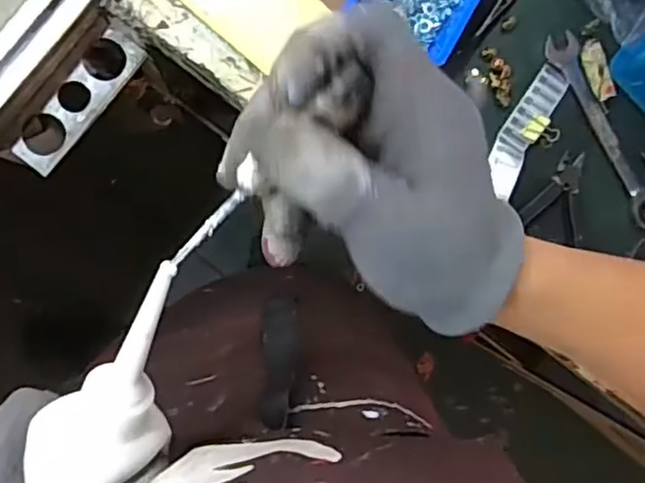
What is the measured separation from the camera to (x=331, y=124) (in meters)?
0.210

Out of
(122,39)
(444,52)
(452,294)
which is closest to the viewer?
(452,294)

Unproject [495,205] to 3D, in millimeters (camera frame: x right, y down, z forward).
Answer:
(62, -13, 234)

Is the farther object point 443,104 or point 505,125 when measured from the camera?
point 505,125

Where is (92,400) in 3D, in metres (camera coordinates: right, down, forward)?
(-0.096, 0.066, 0.276)

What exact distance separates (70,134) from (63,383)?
0.378 m

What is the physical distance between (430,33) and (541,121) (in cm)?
13.7

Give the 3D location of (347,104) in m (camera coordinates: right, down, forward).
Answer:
(0.008, -0.045, 0.208)

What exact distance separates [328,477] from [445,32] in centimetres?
42.5

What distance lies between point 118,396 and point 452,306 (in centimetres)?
14.3

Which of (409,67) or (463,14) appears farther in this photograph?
(463,14)

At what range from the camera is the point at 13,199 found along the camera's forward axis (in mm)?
773

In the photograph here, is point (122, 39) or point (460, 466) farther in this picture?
point (122, 39)

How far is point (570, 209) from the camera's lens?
0.607 meters

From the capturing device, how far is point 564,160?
60.9cm

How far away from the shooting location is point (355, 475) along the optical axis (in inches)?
9.35

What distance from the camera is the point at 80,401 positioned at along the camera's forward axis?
0.912 ft

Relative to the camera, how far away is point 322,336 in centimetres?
47.6

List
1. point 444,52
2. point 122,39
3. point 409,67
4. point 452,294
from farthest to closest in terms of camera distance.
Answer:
point 122,39
point 444,52
point 452,294
point 409,67

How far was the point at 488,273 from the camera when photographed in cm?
23.1

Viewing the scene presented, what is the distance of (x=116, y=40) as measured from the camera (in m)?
0.597

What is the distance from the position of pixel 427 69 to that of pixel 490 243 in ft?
0.220

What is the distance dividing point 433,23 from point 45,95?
1.176ft
